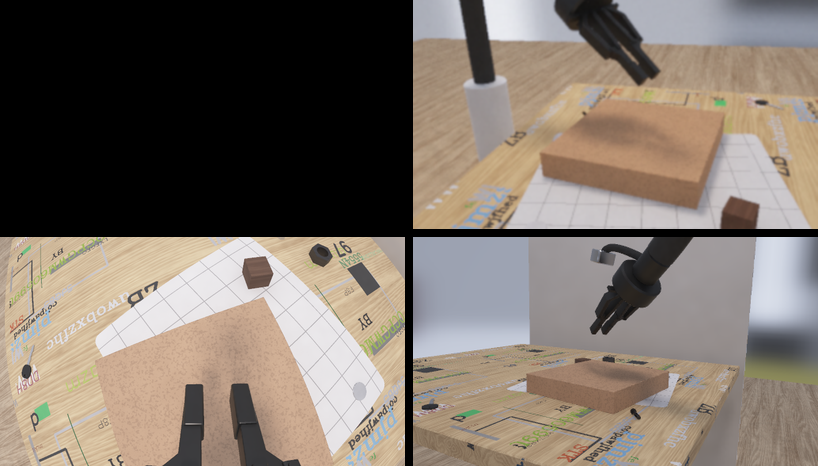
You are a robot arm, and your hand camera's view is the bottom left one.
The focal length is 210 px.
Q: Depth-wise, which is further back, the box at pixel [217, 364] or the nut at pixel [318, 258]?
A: The nut is further away.
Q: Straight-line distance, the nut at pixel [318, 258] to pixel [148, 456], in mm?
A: Roughly 347mm in a straight line.
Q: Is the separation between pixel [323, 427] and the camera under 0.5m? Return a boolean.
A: True
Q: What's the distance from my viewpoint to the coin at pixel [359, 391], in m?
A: Its depth is about 0.227m.
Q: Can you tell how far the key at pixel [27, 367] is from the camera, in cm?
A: It's roughly 26.0cm from the lens.
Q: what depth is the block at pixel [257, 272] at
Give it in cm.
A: Estimated at 24.8cm.
